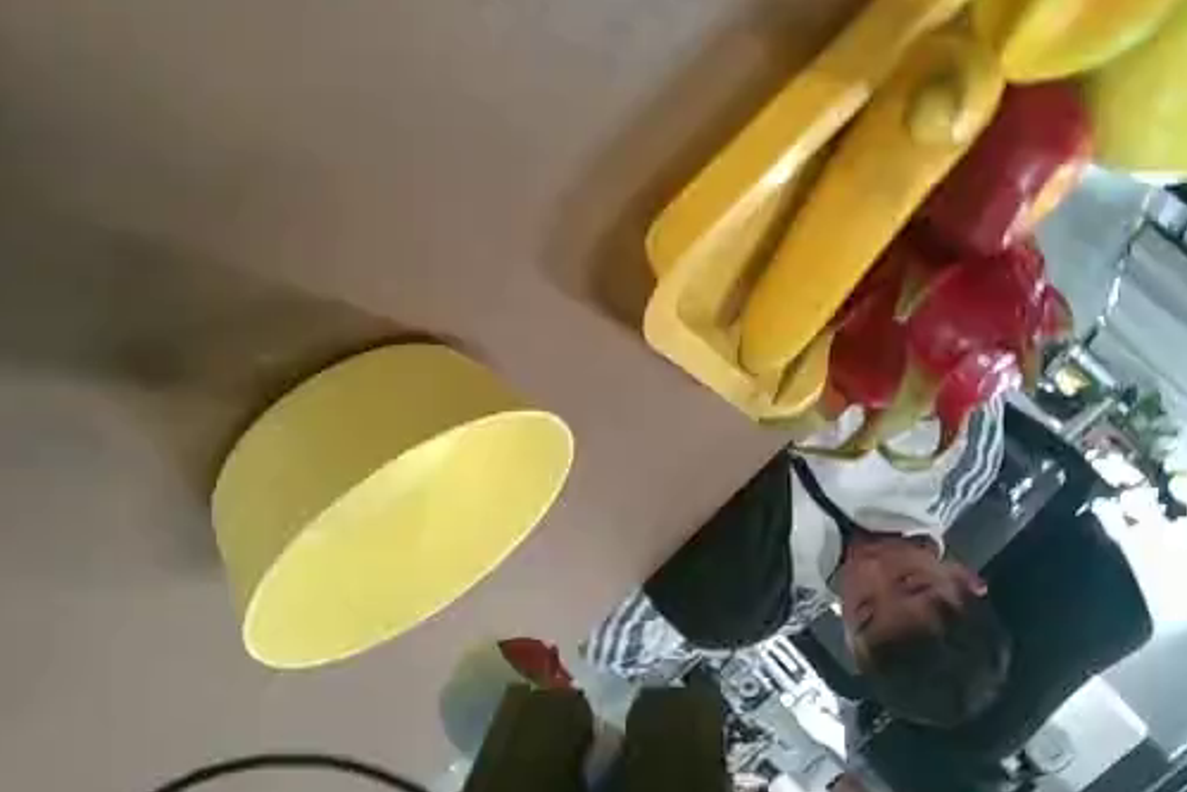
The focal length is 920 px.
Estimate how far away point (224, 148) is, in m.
0.196
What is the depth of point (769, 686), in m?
2.234
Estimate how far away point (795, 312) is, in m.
0.402
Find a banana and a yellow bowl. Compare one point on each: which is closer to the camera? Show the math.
Banana: pixel (919, 122), depth ≈ 26.7 cm
Yellow bowl: pixel (360, 548), depth ≈ 32.9 cm
Comparison: 26.7 < 32.9
Closer: banana
